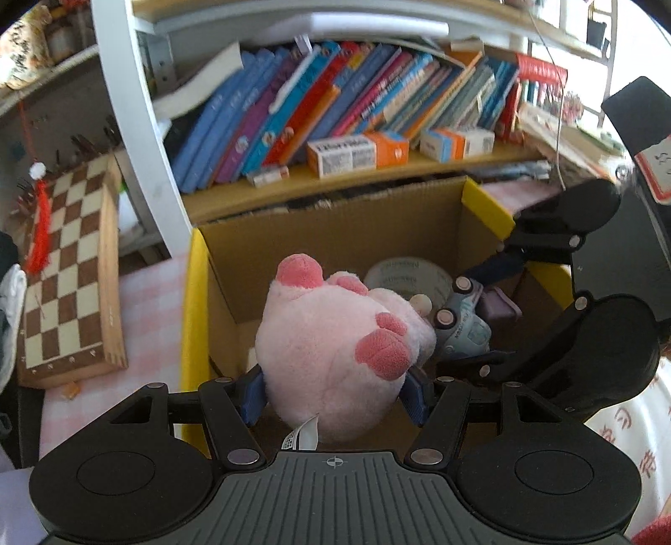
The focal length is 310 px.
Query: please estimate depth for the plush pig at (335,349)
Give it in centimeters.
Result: 11.2 cm
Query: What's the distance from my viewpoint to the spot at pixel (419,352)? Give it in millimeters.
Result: 136 mm
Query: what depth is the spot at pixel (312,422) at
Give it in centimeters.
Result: 10.9 cm
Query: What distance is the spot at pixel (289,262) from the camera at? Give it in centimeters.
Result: 14.1 cm
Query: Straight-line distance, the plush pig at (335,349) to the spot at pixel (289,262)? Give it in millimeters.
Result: 49 mm
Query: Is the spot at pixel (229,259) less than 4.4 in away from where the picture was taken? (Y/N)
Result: N
